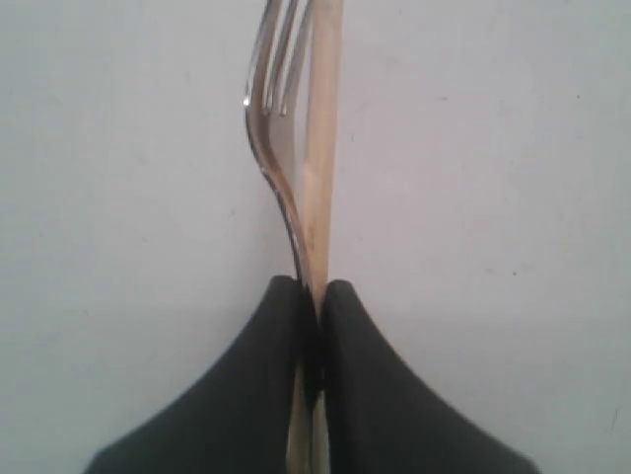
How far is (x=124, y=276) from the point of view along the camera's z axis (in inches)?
6.13

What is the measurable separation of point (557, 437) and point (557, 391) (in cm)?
1.8

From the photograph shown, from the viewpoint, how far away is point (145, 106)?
0.150m

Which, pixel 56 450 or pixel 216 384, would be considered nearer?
pixel 216 384

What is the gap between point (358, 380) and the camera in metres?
0.079

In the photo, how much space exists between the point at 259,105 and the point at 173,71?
0.092 feet

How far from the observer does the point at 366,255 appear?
164 millimetres

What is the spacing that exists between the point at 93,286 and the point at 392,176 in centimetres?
10.3

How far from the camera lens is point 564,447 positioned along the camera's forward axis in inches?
7.16

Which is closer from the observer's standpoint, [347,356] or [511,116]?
[347,356]

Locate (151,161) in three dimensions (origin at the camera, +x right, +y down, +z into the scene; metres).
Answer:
(-0.051, -0.017, 0.152)

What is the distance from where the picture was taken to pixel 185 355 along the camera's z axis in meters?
0.161

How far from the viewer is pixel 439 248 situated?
0.167m

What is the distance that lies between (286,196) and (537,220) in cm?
8.9

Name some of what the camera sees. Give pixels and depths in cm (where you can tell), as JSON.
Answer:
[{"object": "steel fork", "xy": [272, 109]}, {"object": "thin wooden chopstick", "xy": [324, 118], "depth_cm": 15.4}]

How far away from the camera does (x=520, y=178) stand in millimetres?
167

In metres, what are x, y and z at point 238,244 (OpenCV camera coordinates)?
(-0.025, 0.009, 0.159)
